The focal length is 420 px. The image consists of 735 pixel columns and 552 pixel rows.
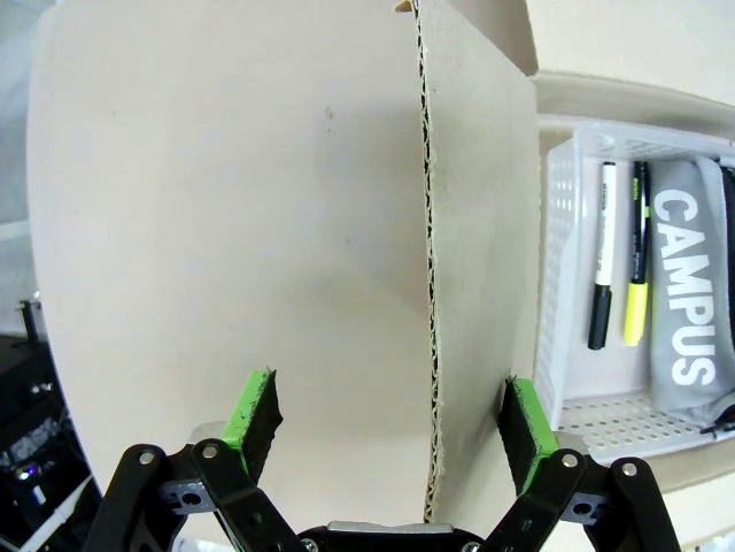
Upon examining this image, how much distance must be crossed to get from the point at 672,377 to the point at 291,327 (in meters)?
0.32

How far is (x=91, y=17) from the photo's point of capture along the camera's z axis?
0.27 m

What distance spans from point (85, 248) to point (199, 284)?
127 millimetres

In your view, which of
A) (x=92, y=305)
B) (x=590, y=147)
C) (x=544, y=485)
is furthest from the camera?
(x=92, y=305)

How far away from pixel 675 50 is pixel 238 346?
36.0cm

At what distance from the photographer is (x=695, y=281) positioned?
0.837 ft

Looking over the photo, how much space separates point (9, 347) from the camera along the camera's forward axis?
1225mm

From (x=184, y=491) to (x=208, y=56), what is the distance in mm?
301

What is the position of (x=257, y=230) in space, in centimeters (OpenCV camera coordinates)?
(-8.2, -3.8, 30.0)

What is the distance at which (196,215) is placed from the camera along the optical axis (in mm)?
302

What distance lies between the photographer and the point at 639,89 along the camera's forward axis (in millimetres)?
158

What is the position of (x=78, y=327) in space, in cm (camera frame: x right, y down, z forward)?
(-28.3, 4.3, 33.8)

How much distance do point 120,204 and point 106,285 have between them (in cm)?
7.6

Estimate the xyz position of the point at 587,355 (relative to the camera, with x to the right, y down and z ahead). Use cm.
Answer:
(17.1, 5.7, 29.2)

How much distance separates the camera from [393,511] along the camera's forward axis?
349 millimetres

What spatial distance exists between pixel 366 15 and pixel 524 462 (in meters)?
0.29

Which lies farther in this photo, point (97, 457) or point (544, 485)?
point (97, 457)

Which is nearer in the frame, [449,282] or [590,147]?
[449,282]

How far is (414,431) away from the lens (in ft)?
1.07

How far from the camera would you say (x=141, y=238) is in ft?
1.02

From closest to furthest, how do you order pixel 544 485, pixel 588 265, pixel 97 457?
pixel 544 485 < pixel 588 265 < pixel 97 457

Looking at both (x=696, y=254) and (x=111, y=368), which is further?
(x=111, y=368)

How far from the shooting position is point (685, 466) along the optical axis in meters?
0.23
